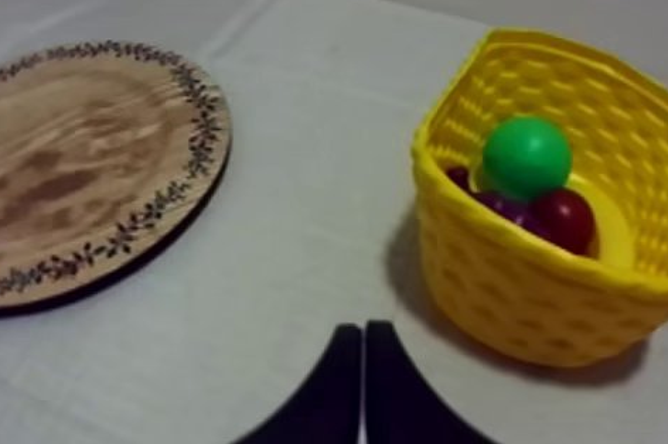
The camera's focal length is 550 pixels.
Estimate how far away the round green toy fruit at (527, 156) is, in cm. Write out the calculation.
True span ≈ 5.6 cm
Edge pixels: (527, 118), (527, 200)
Span in the image = 200 - 118 = 82 px
Depth = focal length · true span / span in the image = 550 · 5.6 / 82 = 37.6 cm
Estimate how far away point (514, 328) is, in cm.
27.8
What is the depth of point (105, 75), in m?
0.43
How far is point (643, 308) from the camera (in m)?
0.23
